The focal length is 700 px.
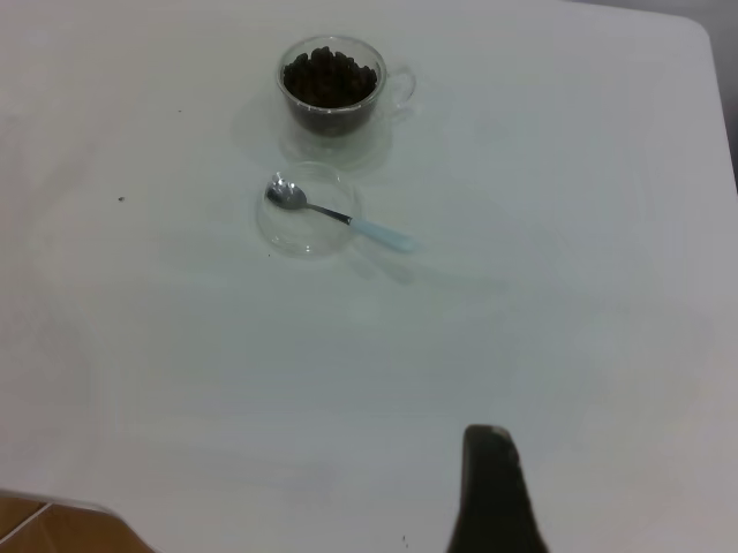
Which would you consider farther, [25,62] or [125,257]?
[25,62]

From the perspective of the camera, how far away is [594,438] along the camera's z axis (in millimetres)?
474

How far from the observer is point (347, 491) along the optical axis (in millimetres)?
450

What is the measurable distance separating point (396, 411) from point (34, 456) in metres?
0.23

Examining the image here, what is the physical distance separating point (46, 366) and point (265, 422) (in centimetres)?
15.6

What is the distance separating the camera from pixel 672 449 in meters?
0.47

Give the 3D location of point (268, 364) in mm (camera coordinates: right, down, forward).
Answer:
(-66, 58, 492)

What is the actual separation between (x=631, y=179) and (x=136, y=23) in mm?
468

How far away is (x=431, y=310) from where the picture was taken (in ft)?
1.70

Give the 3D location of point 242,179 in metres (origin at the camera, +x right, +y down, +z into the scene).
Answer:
(-0.098, -0.085, 0.575)

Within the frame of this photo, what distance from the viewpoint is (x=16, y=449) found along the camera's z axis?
0.46 meters

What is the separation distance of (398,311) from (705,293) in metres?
0.23

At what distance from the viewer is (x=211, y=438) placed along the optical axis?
46.4cm

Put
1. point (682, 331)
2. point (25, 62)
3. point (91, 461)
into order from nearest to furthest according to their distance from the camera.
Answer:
point (91, 461) → point (682, 331) → point (25, 62)

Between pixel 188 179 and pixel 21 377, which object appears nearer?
pixel 21 377

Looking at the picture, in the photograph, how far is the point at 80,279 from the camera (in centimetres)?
52.0

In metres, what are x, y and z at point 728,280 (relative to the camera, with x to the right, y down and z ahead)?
(0.280, -0.002, 0.542)

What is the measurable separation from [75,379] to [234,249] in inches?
5.75

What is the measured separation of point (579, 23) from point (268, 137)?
33.0cm

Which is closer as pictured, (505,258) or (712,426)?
(712,426)

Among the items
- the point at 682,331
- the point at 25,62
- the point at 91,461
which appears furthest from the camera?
the point at 25,62

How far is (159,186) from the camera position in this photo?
0.57 metres

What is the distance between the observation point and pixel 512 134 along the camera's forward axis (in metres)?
0.61
